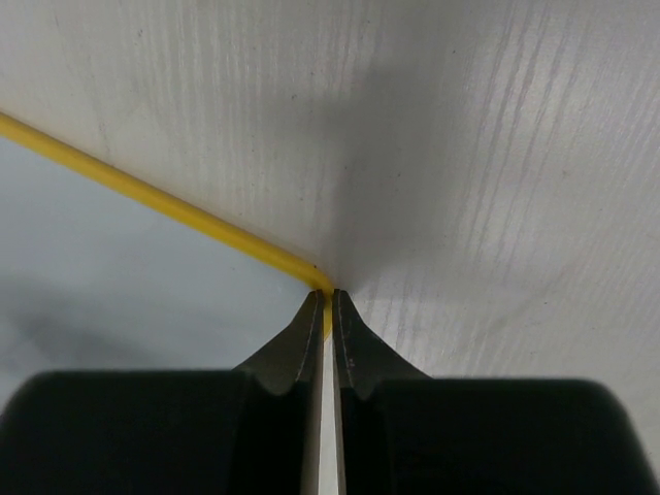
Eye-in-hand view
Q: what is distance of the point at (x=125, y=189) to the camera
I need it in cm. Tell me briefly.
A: 14.7 cm from the camera.
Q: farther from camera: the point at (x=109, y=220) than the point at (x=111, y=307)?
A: nope
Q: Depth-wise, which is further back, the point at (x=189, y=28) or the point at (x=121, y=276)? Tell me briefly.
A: I'd go with the point at (x=121, y=276).
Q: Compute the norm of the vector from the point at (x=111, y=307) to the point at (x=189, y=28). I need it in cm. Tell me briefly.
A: 12.7 cm or so.
